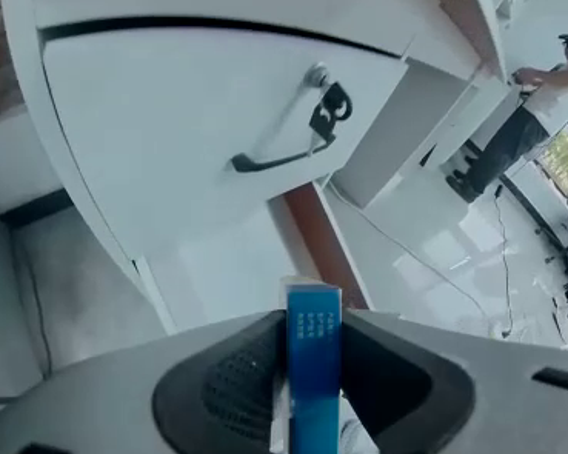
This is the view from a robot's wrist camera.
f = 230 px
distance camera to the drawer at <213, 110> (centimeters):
12.3
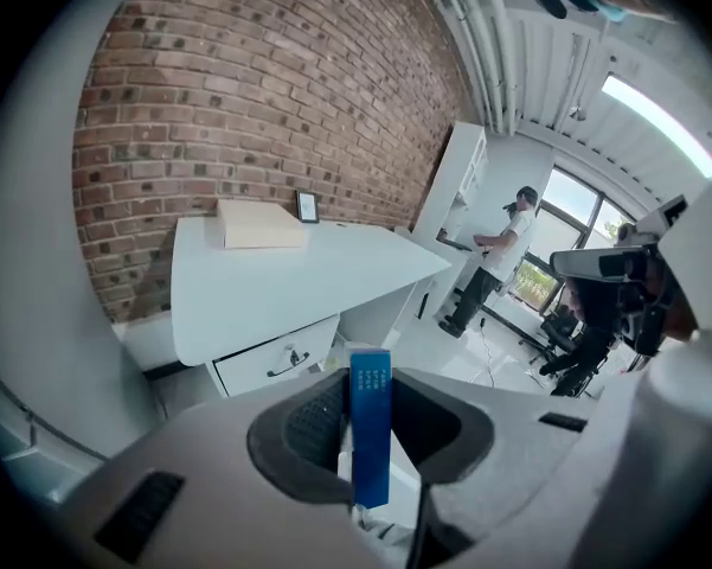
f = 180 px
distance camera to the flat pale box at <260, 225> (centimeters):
41.9
